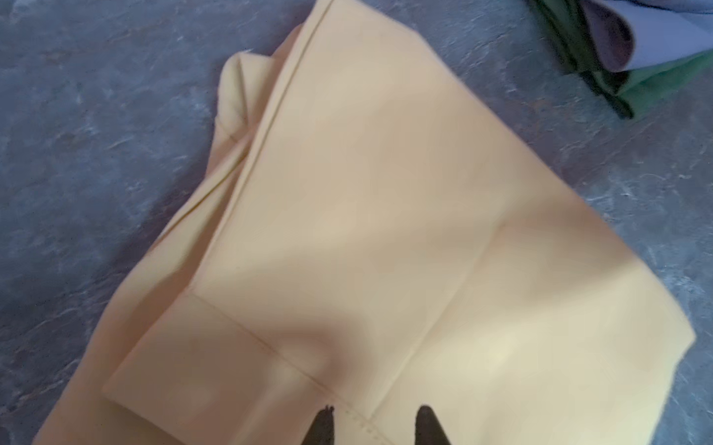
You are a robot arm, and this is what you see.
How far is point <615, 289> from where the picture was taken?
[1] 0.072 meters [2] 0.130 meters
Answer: [2] 0.130 meters
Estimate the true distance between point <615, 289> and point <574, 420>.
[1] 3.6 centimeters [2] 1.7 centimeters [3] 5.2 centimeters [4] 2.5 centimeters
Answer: [3] 5.2 centimeters
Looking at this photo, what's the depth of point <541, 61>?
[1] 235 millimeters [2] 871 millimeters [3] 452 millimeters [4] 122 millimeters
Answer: [1] 235 millimeters
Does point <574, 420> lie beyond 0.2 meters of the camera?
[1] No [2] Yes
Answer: [1] No
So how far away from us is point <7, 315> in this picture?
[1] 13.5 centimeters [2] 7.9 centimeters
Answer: [1] 13.5 centimeters
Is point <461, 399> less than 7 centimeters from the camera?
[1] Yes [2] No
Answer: [2] No
